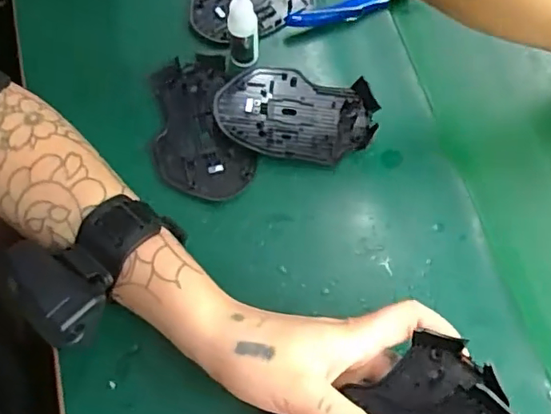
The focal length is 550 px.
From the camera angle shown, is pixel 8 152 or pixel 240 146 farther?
pixel 240 146

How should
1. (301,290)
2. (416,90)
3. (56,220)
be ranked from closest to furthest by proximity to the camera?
1. (56,220)
2. (301,290)
3. (416,90)

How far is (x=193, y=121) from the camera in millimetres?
415

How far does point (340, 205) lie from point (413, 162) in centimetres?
7.1

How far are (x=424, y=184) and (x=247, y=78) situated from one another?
0.155 meters

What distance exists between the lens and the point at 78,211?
12.84 inches

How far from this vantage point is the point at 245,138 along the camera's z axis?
40.1cm

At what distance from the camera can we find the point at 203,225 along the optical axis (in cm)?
38.7

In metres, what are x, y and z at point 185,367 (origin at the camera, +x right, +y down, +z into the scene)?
(-0.058, 0.103, 0.353)

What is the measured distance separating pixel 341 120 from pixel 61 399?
270 mm

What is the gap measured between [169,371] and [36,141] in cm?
16.6

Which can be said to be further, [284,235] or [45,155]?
[284,235]

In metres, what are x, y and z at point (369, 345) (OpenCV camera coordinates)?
(0.050, 0.074, 0.293)

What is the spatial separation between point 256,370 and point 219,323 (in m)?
0.034

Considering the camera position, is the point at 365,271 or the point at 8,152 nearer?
the point at 8,152

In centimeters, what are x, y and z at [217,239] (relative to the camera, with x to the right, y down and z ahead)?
(-4.0, 2.3, 38.5)

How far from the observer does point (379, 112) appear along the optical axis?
41.7 centimetres

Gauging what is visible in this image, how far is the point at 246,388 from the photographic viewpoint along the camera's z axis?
11.20 inches

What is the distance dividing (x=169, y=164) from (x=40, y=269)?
128 mm

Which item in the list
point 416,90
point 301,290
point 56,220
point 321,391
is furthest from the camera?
point 416,90

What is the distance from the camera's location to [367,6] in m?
0.452

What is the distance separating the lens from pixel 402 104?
0.443m

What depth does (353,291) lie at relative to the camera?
14.71 inches
